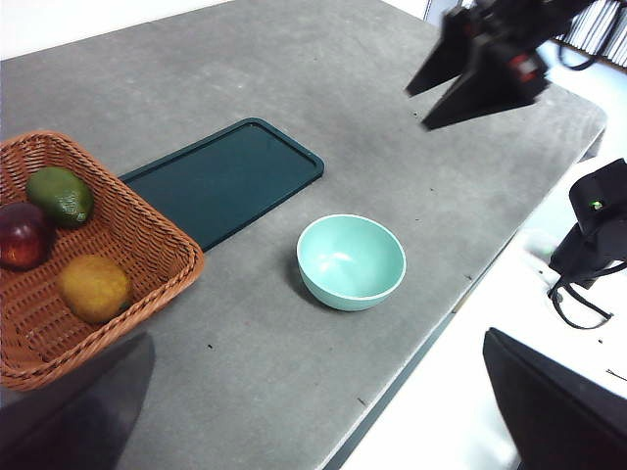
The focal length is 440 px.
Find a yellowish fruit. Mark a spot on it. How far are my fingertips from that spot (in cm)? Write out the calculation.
Where the fingertips would meet: pixel (324, 342), depth ≈ 12.3 cm
Yellowish fruit: pixel (61, 197), depth ≈ 47.0 cm
Ahead = object depth - fingertip depth = 47.0 - 12.3 = 34.7 cm
Right of the fingertips ≈ -27.4 cm
Down from the fingertips ≈ -7.0 cm
Straight-line distance = sqrt(ahead^2 + right^2 + down^2) = sqrt(34.7^2 + (-27.4)^2 + (-7.0)^2) = 44.8 cm
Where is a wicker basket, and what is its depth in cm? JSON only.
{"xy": [147, 229], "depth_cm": 47.0}
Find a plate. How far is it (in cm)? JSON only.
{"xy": [225, 175], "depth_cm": 61.2}
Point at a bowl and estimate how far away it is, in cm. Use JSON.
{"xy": [350, 259], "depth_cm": 53.4}
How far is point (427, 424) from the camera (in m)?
0.429
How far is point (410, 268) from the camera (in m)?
0.553
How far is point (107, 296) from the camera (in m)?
0.410
